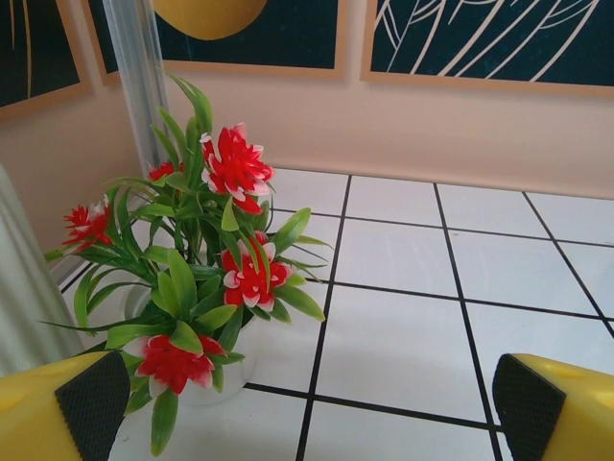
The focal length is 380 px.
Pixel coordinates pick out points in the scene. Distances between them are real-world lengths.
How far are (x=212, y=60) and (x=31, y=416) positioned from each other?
46.8cm

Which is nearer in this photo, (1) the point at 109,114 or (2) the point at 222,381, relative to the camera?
(2) the point at 222,381

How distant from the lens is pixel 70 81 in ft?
1.23

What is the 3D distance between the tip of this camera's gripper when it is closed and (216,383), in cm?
7.5

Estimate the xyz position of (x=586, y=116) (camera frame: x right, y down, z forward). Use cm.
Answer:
(31.4, -12.9, 41.9)

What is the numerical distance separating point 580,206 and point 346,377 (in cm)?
35.1

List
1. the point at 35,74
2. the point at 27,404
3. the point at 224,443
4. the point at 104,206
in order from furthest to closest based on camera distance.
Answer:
the point at 35,74, the point at 224,443, the point at 104,206, the point at 27,404

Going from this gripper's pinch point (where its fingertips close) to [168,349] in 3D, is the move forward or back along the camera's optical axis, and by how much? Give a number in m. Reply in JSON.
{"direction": "forward", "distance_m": 0.041}

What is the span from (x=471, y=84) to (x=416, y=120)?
2.70 inches

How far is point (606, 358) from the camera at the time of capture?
24.3cm

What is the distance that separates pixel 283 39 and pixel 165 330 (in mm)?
390

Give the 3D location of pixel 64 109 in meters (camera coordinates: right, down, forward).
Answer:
(-0.237, -0.122, 0.370)

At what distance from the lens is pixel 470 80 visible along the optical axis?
1.380 feet

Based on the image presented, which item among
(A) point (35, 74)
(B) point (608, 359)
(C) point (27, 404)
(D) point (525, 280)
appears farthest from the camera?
(A) point (35, 74)

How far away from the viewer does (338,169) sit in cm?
50.9

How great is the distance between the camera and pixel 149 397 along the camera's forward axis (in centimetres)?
14.2

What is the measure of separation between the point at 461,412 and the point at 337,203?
24.2 cm

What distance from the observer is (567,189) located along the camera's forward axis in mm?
457

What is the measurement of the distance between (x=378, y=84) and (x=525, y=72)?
0.16m

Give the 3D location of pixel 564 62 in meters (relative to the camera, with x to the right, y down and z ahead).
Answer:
(0.272, -0.178, 0.394)

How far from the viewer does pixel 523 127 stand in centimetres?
43.6

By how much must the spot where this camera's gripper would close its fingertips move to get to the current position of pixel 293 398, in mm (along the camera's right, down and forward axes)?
(-8, 61, 124)

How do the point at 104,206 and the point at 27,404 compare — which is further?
the point at 104,206

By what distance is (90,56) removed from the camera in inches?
15.61

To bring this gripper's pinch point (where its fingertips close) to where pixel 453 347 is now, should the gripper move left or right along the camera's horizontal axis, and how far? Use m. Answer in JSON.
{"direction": "right", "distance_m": 0.096}

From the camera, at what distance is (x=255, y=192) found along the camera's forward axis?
0.433 ft
